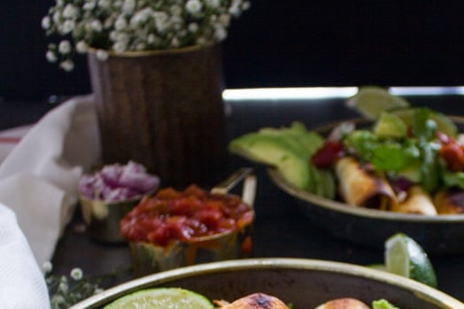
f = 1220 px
The scene depth at the background bowl near x=454, y=227 is 731 mm.
Along the camera's viewing axis, the hammered copper vase near x=164, y=112 is 824 mm out.
The estimated depth of the white flower bouquet near x=143, y=4 from the camera is 809 mm.
In this image, the depth of pixel x=232, y=207 is roughly 750 mm.
Comparing how far pixel x=119, y=152 and pixel x=254, y=20 are from the camera, the nearer is pixel x=119, y=152.
Relative to the camera, pixel x=46, y=220 sits at a depth of 801 mm.
